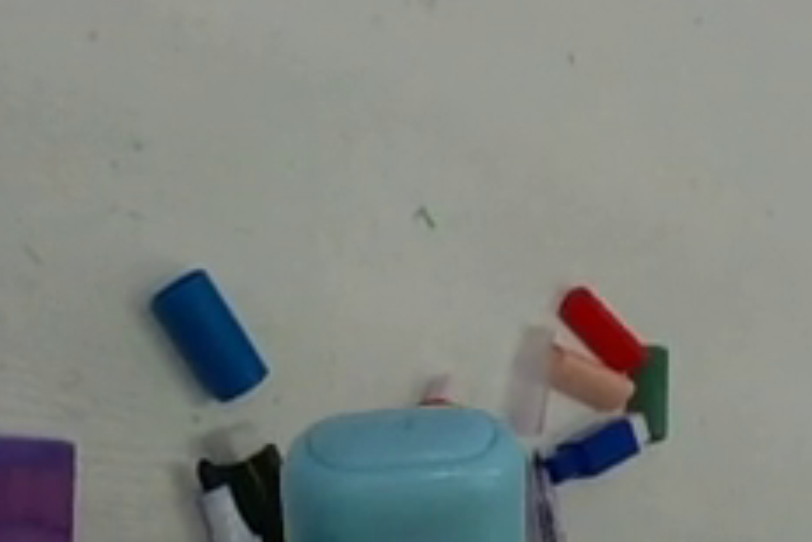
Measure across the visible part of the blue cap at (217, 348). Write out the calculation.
Physical size ≈ 3.2 cm
Opposite edges: (172, 280), (246, 391)
Size in the image = √((246 − 172)² + (391 − 280)²) = 133 px
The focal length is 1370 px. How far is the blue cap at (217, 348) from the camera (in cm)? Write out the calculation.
Distance from the camera = focal length × physical size ÷ size in the image = 1370 × 3.2 ÷ 133 = 33.0 cm
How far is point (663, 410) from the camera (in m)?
0.438
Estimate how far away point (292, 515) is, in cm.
13.2
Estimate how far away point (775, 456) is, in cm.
49.1
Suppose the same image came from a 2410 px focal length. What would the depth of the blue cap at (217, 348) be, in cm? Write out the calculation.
Distance from the camera = focal length × physical size ÷ size in the image = 2410 × 3.2 ÷ 133 = 58.0 cm
